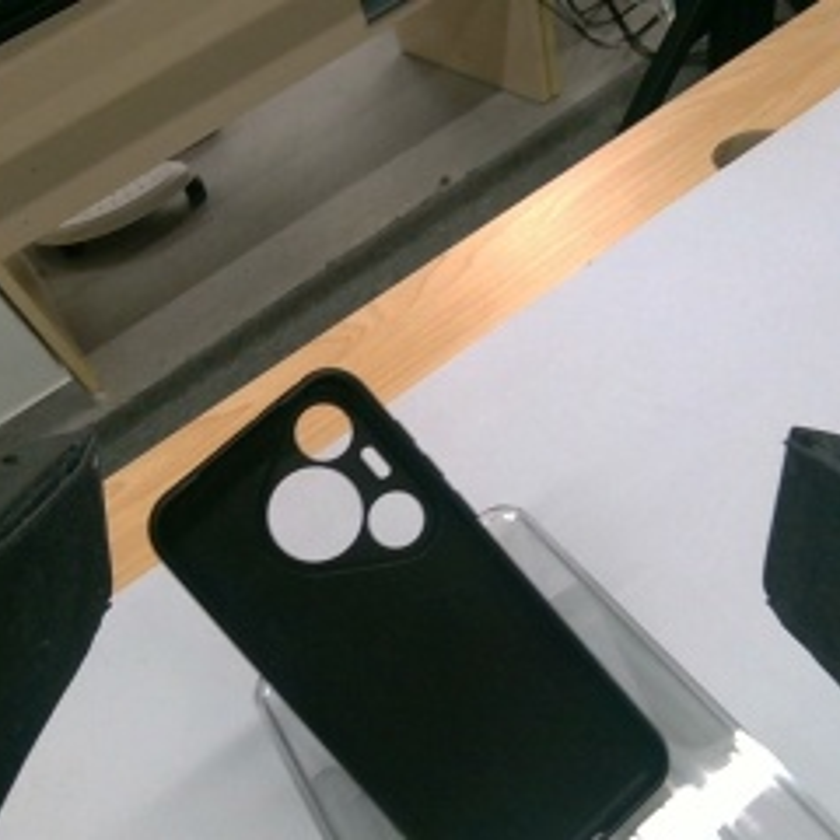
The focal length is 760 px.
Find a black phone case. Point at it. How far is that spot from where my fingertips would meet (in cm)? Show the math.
Where the fingertips would meet: pixel (420, 469), depth ≈ 11.4 cm
Black phone case: pixel (421, 659), depth ≈ 23.1 cm
Forward = object depth - fingertip depth = 23.1 - 11.4 = 11.7 cm
Right of the fingertips ≈ 1.0 cm
Down from the fingertips ≈ 6.6 cm
Distance = sqrt(forward^2 + right^2 + down^2) = sqrt(11.7^2 + 1.0^2 + 6.6^2) = 13.5 cm
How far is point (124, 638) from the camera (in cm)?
34.4
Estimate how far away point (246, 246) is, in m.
1.669
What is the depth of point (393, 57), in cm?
204.4
